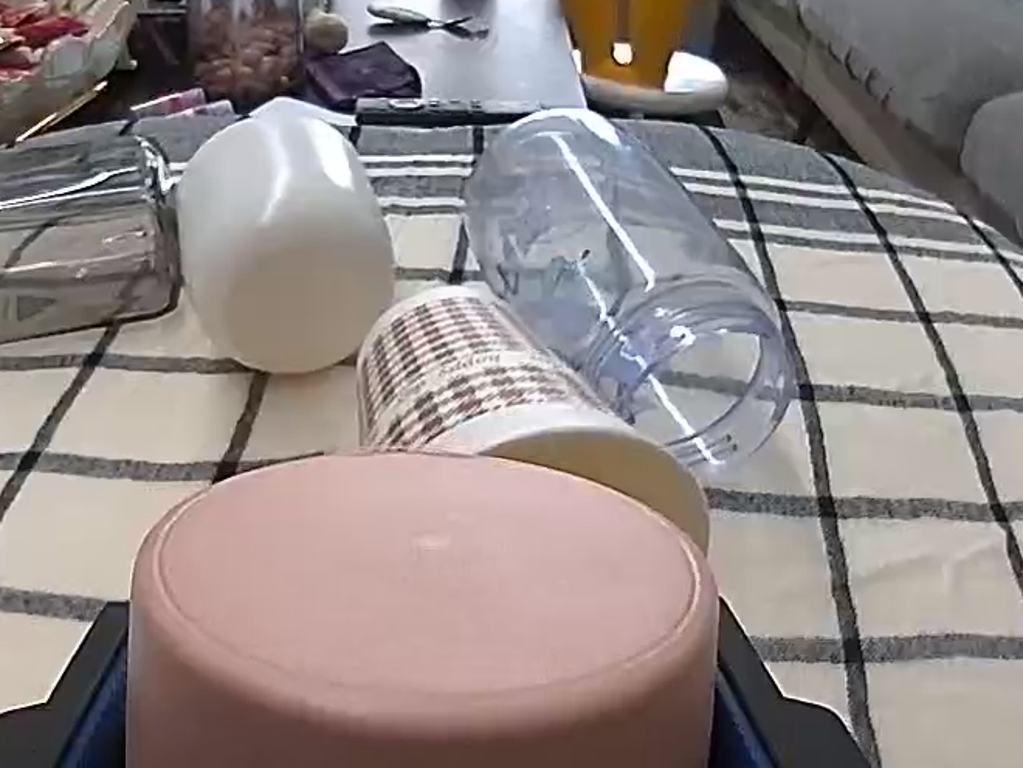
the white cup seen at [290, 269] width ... 63mm.
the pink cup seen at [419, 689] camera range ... 76mm.
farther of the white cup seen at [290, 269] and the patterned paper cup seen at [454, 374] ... The white cup.
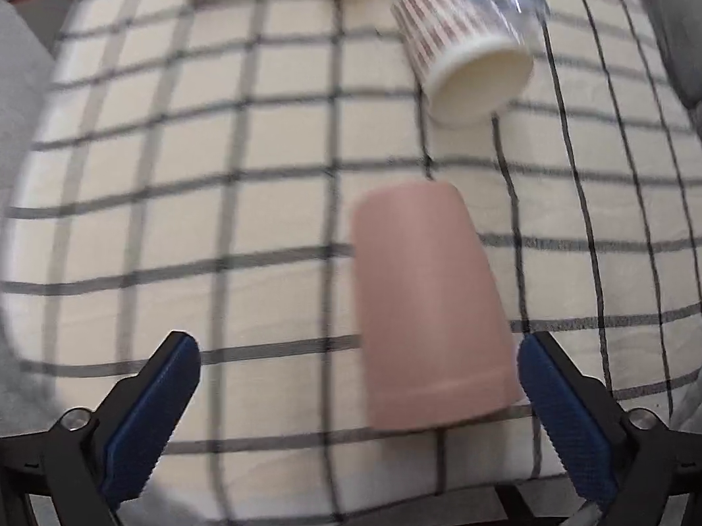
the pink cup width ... 64mm.
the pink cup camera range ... 156mm.
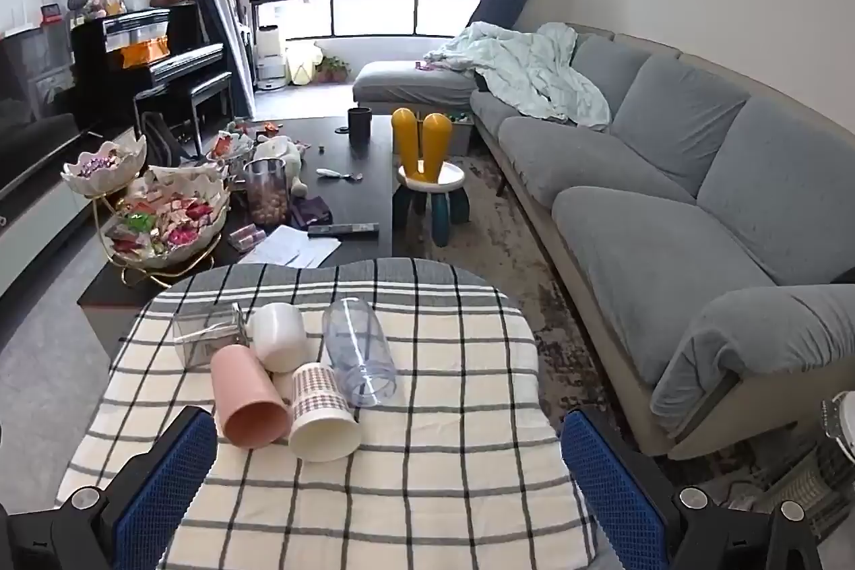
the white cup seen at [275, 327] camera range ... 480mm.
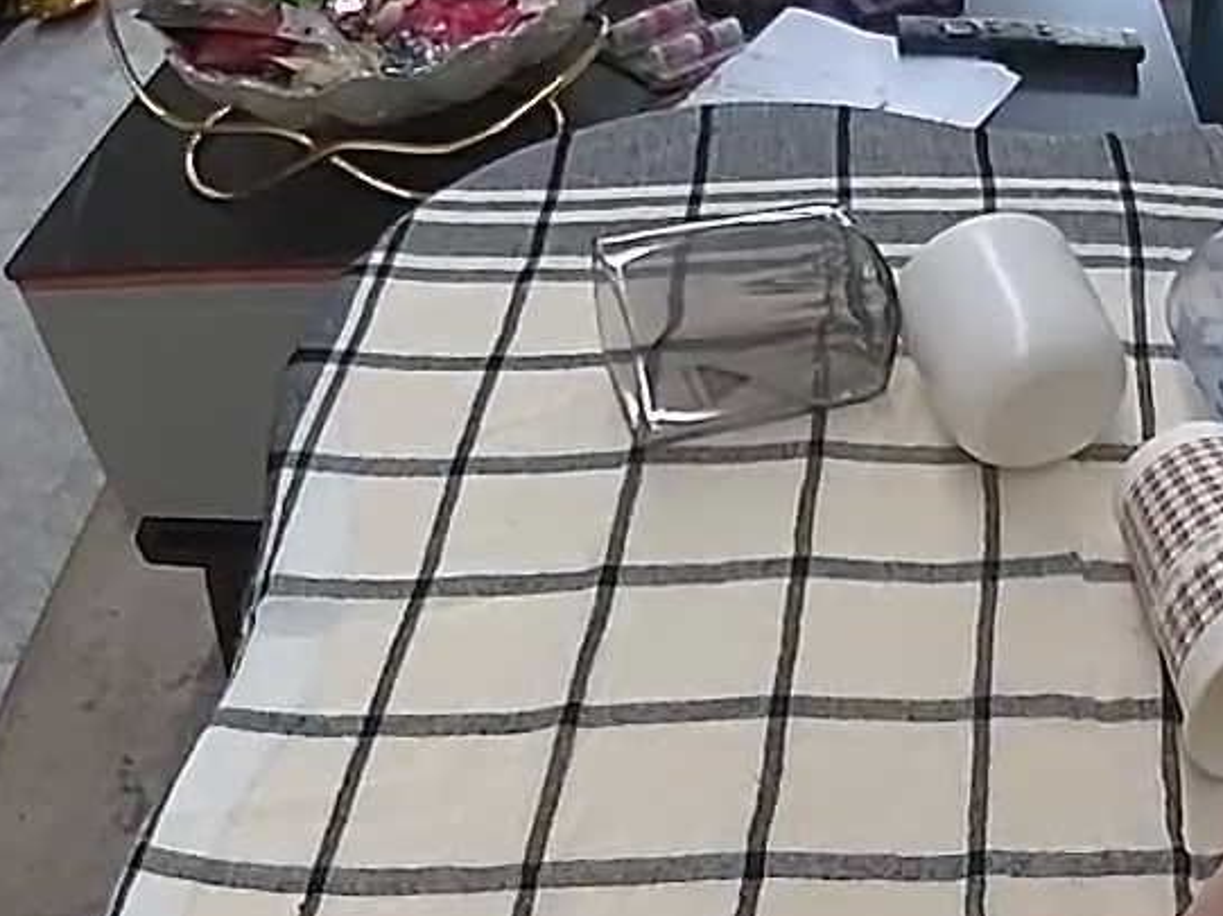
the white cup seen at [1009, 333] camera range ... 428mm.
